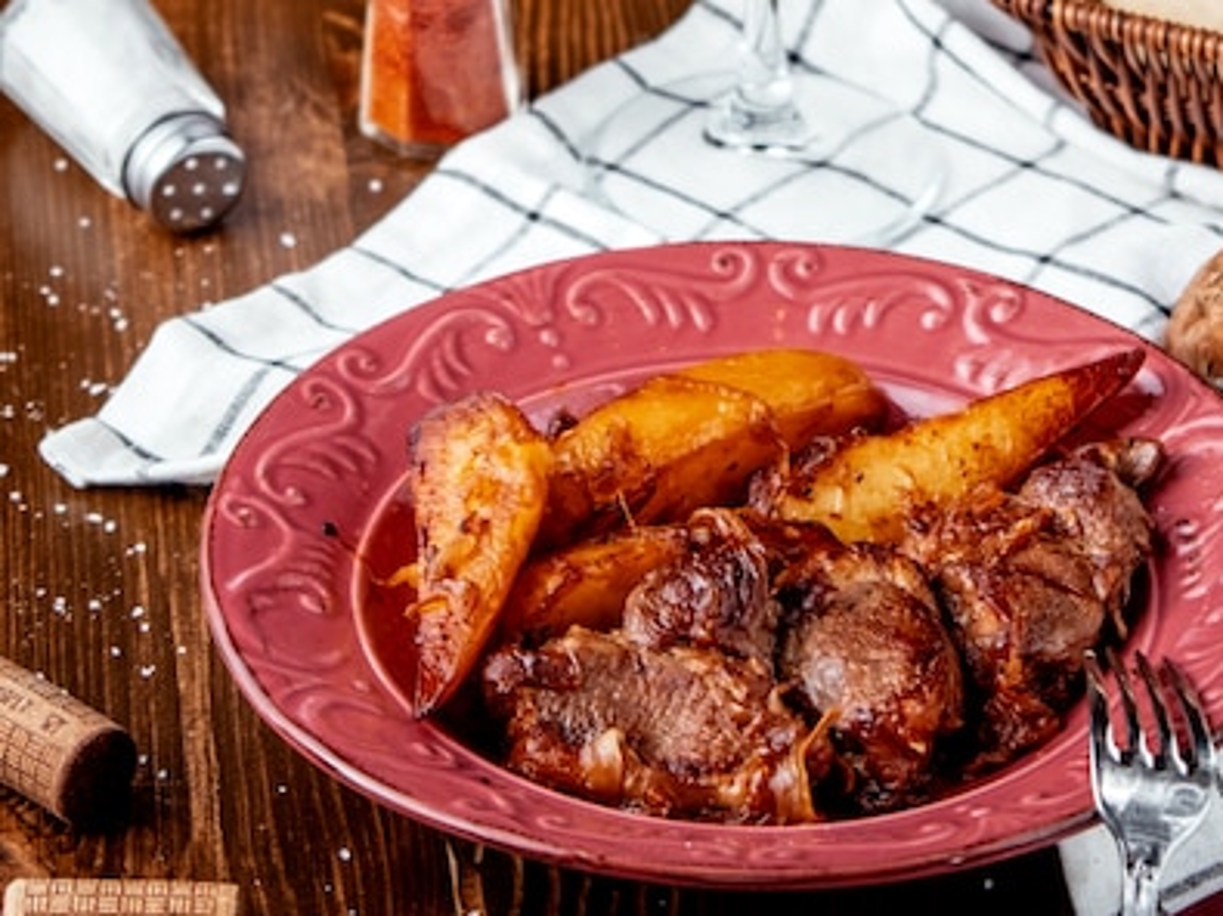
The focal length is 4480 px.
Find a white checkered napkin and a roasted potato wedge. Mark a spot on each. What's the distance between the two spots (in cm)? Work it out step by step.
White checkered napkin: pixel (546, 215), depth ~ 110.0 cm
Roasted potato wedge: pixel (948, 453), depth ~ 92.9 cm
Difference in the image plane ~ 10.2 cm
Depth difference = 110.0 - 92.9 = 17.1 cm
Distance = sqrt(difference in the image plane**2 + depth difference**2) = sqrt(10.2**2 + 17.1**2) = 19.9 cm
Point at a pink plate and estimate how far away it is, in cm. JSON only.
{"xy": [611, 338], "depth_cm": 99.9}
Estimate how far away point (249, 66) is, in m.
1.166
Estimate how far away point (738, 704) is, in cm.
86.3
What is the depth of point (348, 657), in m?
0.895
